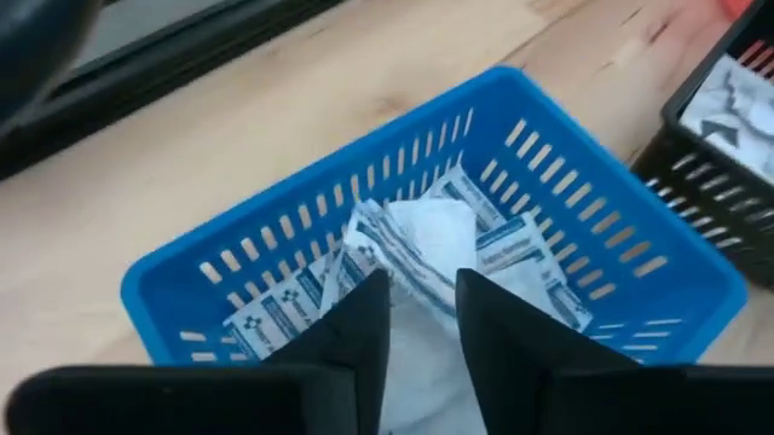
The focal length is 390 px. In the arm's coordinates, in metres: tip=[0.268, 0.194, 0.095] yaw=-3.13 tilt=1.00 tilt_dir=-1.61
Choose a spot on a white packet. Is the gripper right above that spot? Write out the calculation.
White packet: pixel (422, 261)
Spot straight below the gripper: (412, 334)
Offset right in the image ≈ 0.002 m
Offset up in the image ≈ 0.021 m
Image right, in the arm's axes = (cos(yaw), sin(yaw)) = (cos(-3.13), sin(-3.13)) = (-1.000, -0.012)
Image up, in the arm's axes = (-sin(yaw), cos(yaw)) = (0.012, -1.000)
Move = offset right * image right + offset up * image up = 0.002 * (-1.000, -0.012) + 0.021 * (0.012, -1.000) = (-0.002, -0.021) m
New position = tip + move = (0.268, 0.194) + (-0.002, -0.021) = (0.266, 0.173) m
Distance to move = sqrt((-0.002)^2 + (-0.021)^2) = 0.021 m
Lined up (within 0.02 m)? 0.021 >= 0.02, so no
